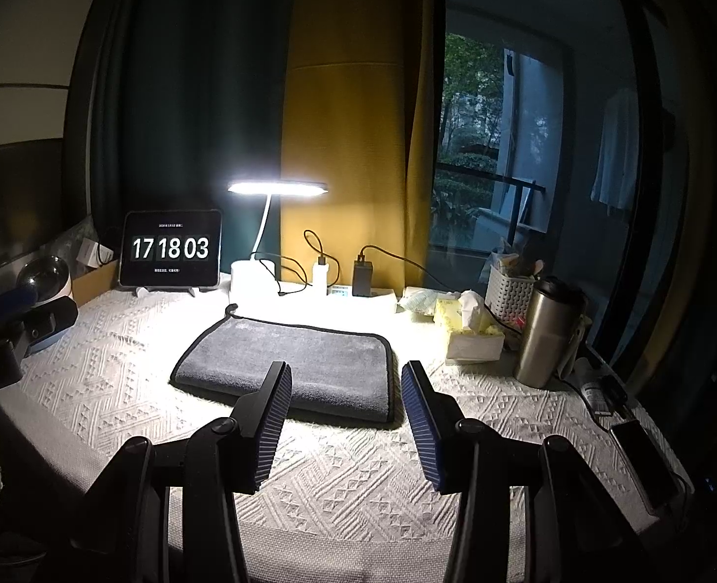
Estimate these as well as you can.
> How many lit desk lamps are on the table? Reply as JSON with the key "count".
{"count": 1}
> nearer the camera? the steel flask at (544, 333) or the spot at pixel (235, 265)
steel flask at (544, 333)
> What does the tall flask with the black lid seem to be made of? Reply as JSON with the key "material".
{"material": "metal"}
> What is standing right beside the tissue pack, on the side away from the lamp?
A steel flask with a black lid is standing next to it.
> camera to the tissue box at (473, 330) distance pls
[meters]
0.428
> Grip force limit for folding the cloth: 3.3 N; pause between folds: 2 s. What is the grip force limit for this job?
3.3 N
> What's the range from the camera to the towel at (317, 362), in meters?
0.437
